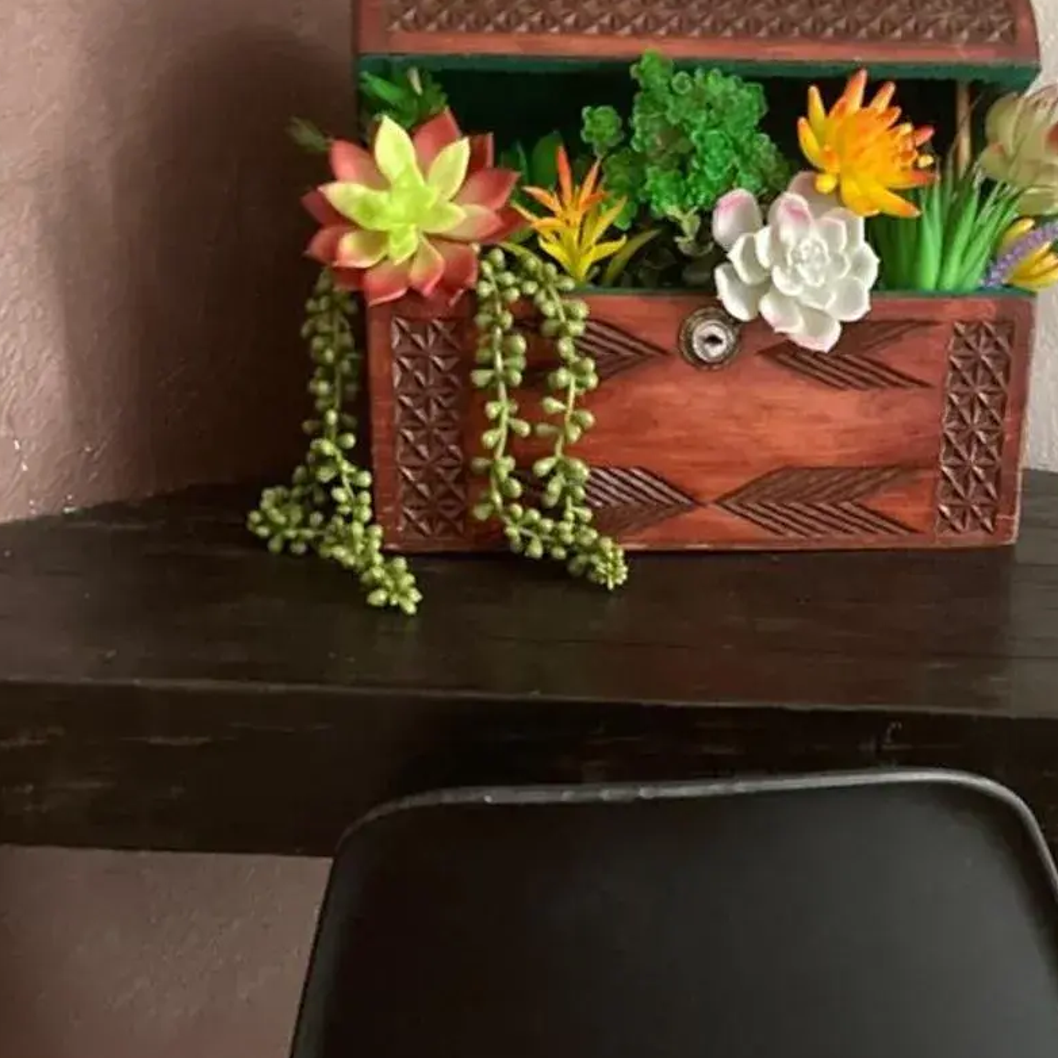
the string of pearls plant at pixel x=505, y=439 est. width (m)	0.2
